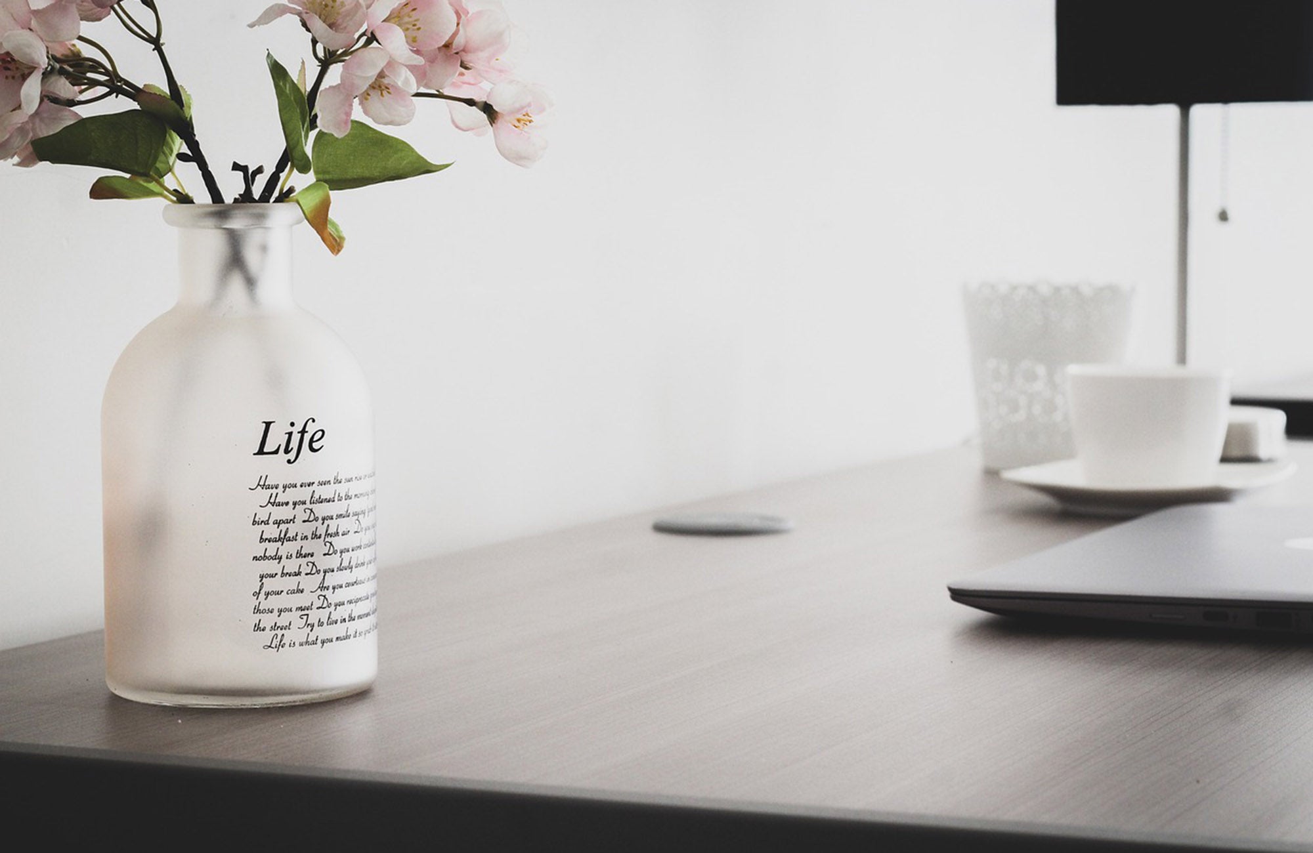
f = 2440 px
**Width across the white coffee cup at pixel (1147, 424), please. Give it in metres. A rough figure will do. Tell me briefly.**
I'd put it at 0.07 m.

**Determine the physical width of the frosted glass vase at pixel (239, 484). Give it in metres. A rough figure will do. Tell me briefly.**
Probably around 0.09 m.

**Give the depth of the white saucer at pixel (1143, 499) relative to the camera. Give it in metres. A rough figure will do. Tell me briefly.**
The camera is 1.16 m from the white saucer at pixel (1143, 499).

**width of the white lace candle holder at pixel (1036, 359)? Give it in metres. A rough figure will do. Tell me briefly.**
Best guess: 0.09 m.

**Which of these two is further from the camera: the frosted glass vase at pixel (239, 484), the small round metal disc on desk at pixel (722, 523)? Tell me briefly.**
The small round metal disc on desk is farther.

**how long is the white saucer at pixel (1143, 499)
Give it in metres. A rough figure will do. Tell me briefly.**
About 0.14 m, I think.

